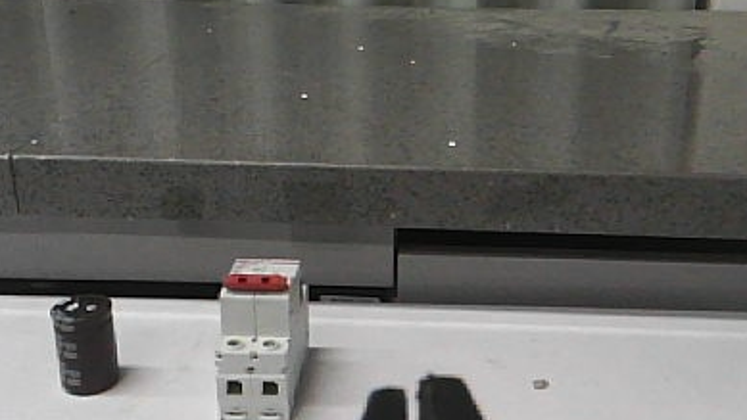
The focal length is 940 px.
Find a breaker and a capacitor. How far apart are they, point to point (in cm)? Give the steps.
Breaker: at (264, 302), depth ~ 46.7 cm
Capacitor: at (79, 317), depth ~ 48.3 cm
Difference across the image ~ 9.6 cm
Depth difference = 48.3 - 46.7 = 1.6 cm
Distance = sqrt(difference across the image**2 + depth difference**2) = sqrt(9.6**2 + 1.6**2) = 9.7 cm
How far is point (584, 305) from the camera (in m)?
0.60
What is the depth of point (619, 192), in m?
0.55
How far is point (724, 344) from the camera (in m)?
0.56
